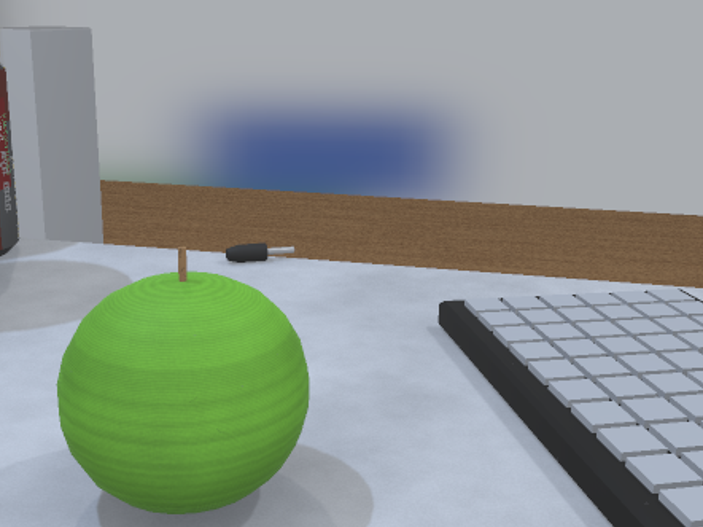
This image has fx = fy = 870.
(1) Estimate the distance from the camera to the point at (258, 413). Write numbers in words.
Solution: Twenty-four centimetres
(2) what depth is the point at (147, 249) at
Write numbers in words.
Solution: Fifty-five centimetres
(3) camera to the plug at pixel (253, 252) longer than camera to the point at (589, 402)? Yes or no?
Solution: Yes
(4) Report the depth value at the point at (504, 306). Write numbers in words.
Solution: Forty centimetres
